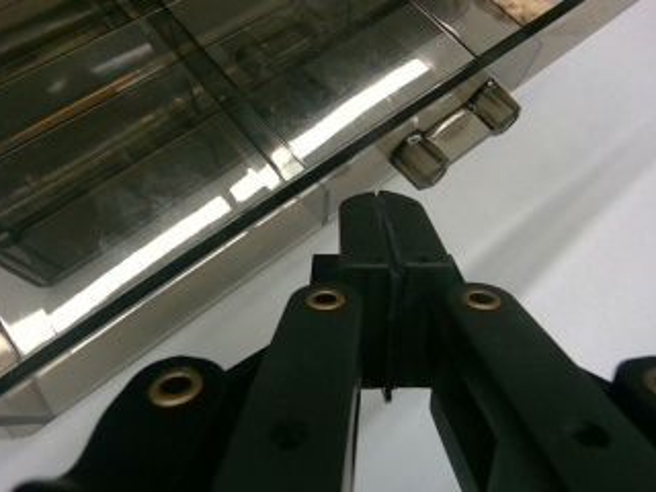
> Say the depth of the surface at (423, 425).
around 0.15m
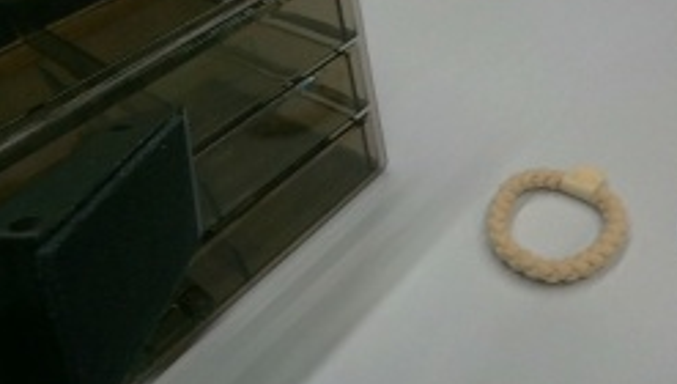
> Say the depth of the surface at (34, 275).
around 0.07m
